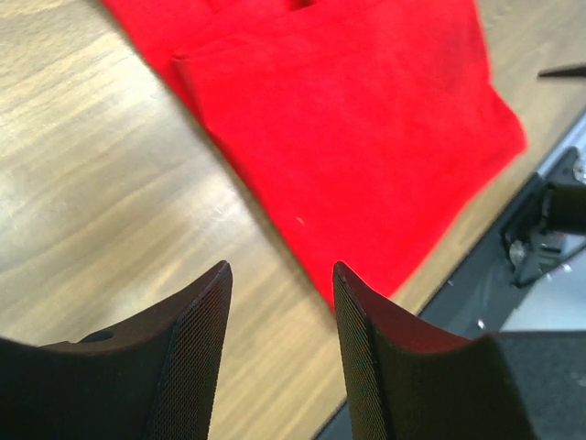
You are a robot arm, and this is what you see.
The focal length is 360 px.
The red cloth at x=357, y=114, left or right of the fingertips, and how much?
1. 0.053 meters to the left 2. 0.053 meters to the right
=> 2
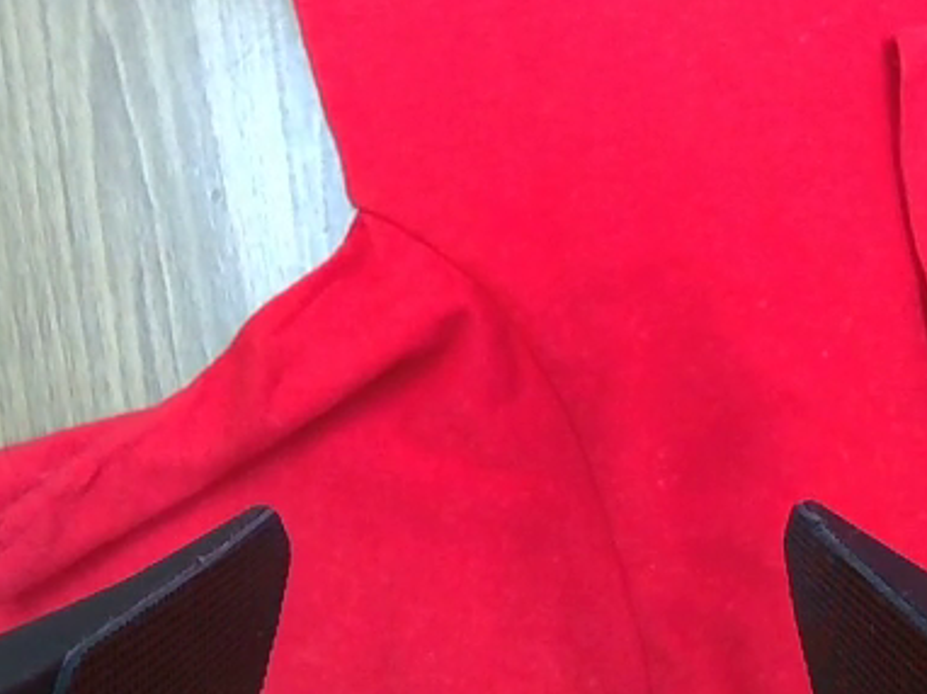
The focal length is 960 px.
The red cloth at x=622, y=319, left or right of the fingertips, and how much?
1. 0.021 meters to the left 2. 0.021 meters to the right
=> 2
